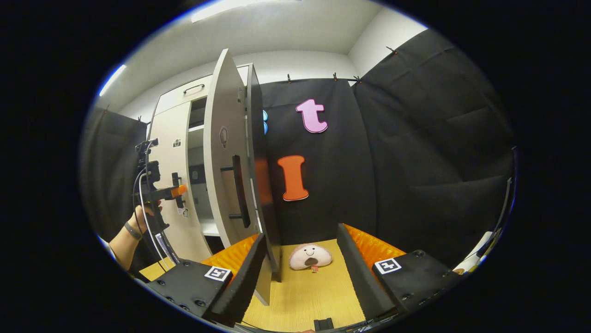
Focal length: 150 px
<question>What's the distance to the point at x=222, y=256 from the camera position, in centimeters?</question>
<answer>Approx. 8.7 centimeters</answer>
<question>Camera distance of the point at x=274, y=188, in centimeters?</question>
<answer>Approx. 92.9 centimeters</answer>
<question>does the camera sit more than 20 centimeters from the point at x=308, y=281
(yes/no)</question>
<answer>Yes</answer>
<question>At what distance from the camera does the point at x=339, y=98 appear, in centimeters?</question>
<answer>Approx. 90.6 centimeters</answer>
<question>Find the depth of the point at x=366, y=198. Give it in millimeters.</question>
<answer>Approx. 859 millimeters</answer>
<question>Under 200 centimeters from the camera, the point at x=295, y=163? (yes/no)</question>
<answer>Yes</answer>
